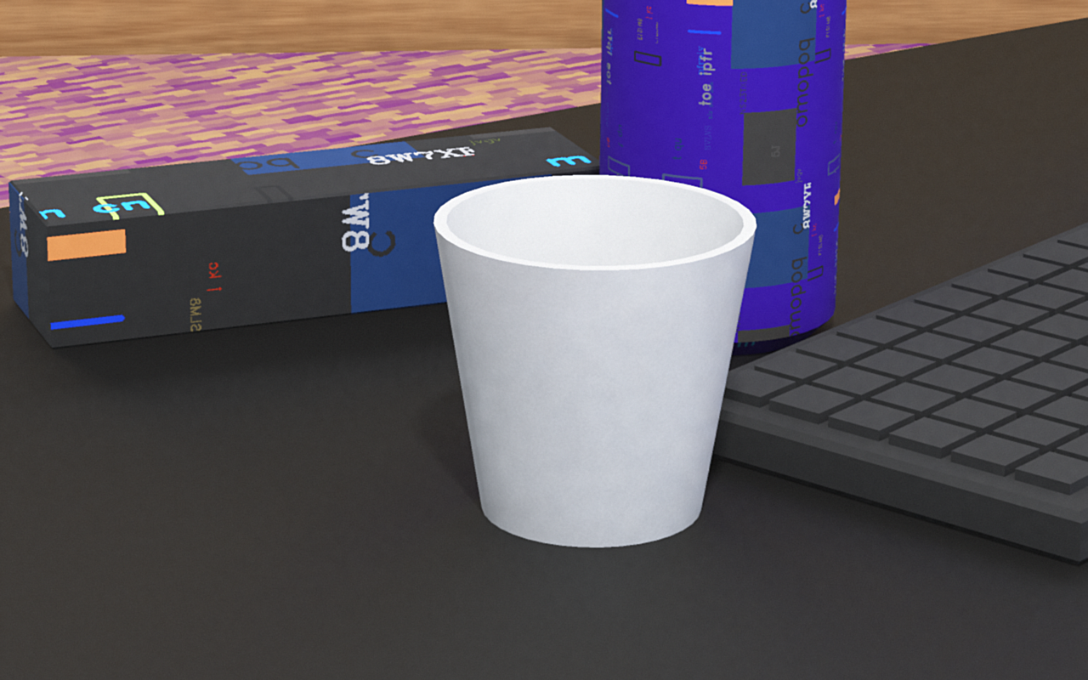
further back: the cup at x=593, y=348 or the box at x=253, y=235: the box
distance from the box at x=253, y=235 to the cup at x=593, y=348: 20.2 cm
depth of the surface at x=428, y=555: 85.4 cm
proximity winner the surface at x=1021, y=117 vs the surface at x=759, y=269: the surface at x=759, y=269
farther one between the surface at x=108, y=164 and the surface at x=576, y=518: the surface at x=108, y=164
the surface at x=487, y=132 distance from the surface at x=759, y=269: 25.5 cm
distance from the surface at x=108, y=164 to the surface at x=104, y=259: 240.1 cm
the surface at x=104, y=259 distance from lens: 99.3 cm
